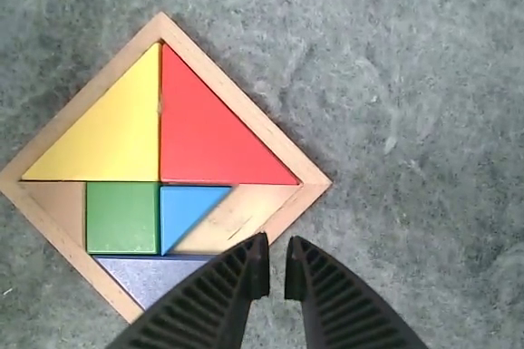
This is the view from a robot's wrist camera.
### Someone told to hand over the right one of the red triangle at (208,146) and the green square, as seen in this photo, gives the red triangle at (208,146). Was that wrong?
no

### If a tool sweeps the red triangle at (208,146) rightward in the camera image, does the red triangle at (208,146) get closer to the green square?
no

